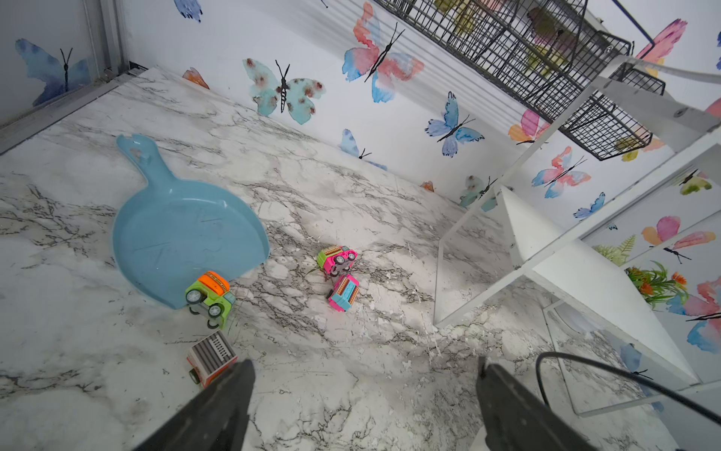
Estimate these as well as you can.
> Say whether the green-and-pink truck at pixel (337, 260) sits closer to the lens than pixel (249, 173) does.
yes
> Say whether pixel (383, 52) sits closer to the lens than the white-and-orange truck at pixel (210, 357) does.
no
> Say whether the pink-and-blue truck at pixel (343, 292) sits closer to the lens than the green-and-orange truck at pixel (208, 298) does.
no
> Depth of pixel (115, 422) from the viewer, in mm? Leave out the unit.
186
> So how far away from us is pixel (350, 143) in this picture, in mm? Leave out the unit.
574
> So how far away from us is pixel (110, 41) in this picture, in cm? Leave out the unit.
42.4
